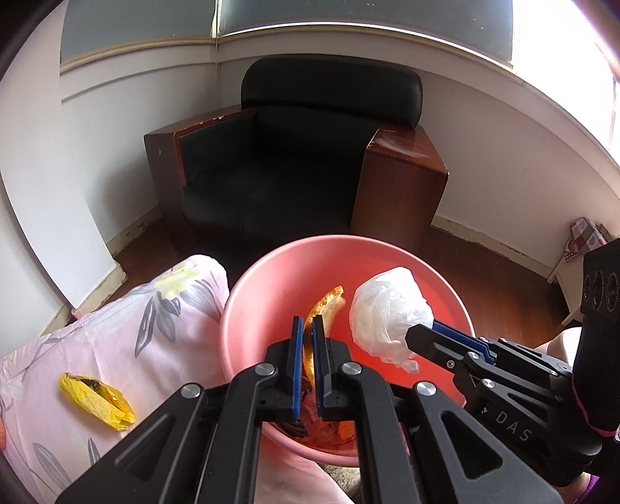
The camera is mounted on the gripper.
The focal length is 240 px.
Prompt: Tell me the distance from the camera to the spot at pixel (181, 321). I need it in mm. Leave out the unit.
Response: 196

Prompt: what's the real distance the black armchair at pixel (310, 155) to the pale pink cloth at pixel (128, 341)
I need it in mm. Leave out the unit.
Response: 898

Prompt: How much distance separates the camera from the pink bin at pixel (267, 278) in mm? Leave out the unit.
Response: 232

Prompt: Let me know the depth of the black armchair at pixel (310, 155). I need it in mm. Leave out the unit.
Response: 893

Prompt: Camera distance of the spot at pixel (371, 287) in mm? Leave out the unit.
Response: 149

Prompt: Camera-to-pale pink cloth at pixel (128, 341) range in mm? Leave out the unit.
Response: 180

